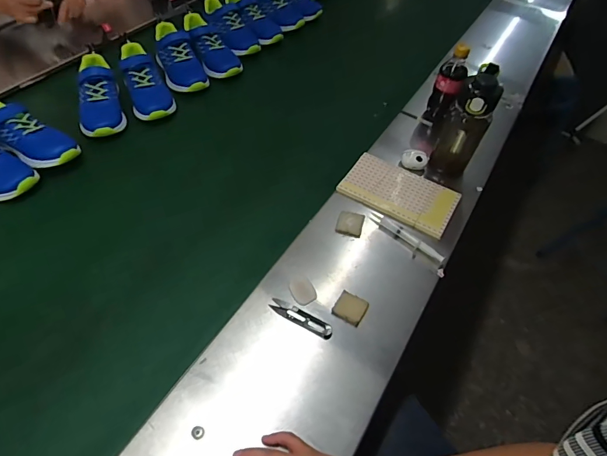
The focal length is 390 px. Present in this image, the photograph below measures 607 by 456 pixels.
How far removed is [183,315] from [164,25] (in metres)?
0.804

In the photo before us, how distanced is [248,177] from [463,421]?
102.8cm

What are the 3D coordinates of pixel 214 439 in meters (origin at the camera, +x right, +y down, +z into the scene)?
(-0.110, 0.264, 0.487)

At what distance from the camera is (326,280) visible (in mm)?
639

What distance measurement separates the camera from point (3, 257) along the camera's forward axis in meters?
0.688

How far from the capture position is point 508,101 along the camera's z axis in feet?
3.259

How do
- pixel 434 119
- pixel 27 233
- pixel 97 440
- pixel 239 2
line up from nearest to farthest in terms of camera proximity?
pixel 97 440 → pixel 27 233 → pixel 434 119 → pixel 239 2

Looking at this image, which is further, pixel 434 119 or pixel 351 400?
pixel 434 119

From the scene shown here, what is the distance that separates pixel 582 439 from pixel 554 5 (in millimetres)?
1803

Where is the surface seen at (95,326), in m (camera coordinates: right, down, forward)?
(-0.316, 0.149, 0.595)

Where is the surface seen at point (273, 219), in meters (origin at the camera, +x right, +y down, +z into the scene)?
(-0.055, -0.016, 0.730)

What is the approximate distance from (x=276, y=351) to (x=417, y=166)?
1.549 feet

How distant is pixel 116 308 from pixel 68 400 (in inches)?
5.40

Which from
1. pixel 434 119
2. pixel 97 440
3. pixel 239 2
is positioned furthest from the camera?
pixel 239 2

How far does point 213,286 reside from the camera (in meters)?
0.649

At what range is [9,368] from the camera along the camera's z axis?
1.828 ft

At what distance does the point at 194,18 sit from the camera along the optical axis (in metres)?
1.059

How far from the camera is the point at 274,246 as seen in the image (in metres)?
0.718

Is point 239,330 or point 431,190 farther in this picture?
point 431,190

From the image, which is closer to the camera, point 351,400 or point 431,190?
point 351,400

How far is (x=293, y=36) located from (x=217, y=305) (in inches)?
35.59

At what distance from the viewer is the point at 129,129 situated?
879mm

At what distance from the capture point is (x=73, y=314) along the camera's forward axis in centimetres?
61.4
